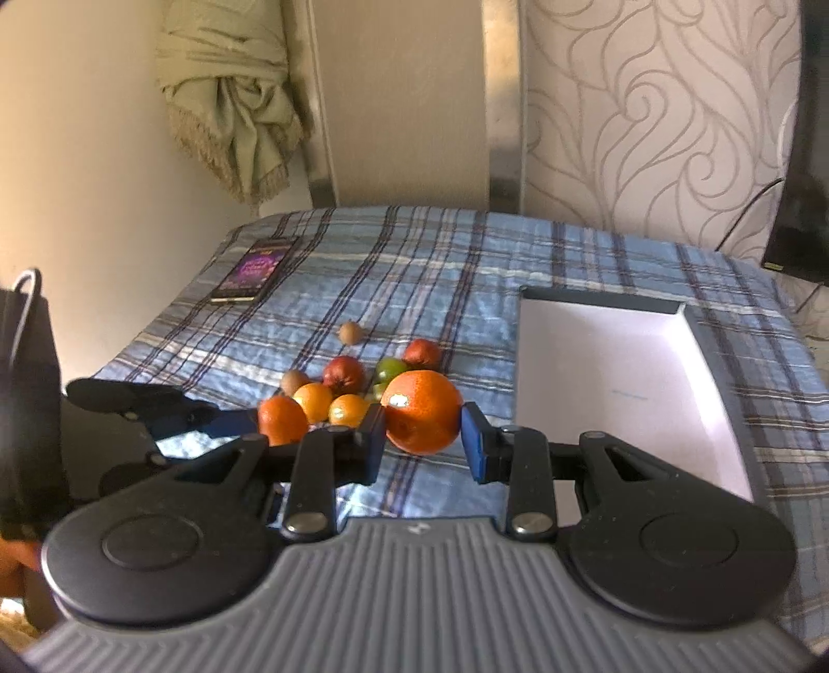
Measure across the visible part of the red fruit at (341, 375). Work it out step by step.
Actual size: about 3.4 cm
Edge pixels: (322, 378), (363, 372)
Apparent size = sqrt((363 - 322)^2 + (378 - 372)^2) = 41 px
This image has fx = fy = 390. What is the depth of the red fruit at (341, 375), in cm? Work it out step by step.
Depth = focal length * actual size / apparent size = 390 * 3.4 / 41 = 32.3 cm
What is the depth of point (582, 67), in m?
0.477
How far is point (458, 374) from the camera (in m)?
0.329
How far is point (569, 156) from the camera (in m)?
0.580
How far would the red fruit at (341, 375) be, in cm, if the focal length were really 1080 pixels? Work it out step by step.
Depth = focal length * actual size / apparent size = 1080 * 3.4 / 41 = 89.6 cm
